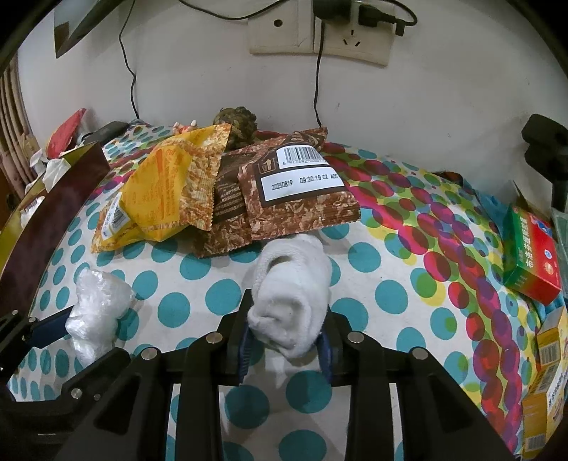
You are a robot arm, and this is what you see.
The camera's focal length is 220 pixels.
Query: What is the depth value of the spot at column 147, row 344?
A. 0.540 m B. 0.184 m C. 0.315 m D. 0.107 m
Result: D.
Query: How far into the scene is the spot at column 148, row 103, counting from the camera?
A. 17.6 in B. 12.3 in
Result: B.
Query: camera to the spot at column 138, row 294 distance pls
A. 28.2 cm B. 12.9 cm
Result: B.
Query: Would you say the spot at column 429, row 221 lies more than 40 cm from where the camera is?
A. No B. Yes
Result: A.
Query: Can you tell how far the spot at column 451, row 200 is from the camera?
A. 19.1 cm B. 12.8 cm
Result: A.
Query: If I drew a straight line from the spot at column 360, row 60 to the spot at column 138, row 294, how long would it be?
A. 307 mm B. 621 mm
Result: A.
